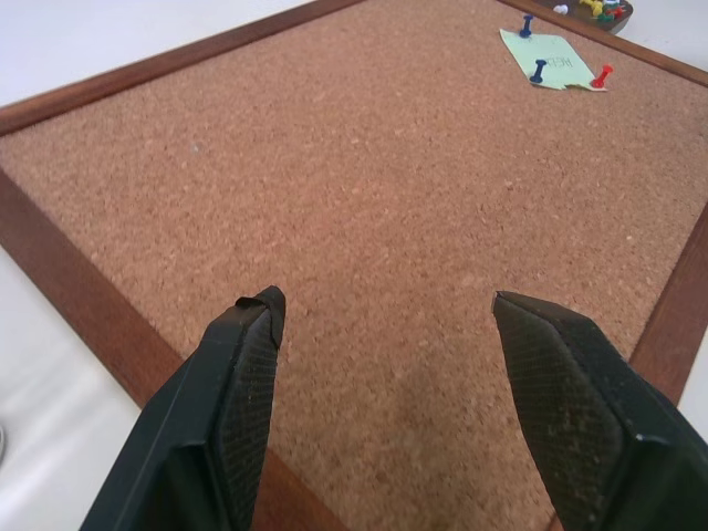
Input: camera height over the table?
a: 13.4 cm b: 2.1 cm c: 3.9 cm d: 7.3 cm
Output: a: 13.4 cm
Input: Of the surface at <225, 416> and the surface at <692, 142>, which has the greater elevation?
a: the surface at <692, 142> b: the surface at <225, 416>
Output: b: the surface at <225, 416>
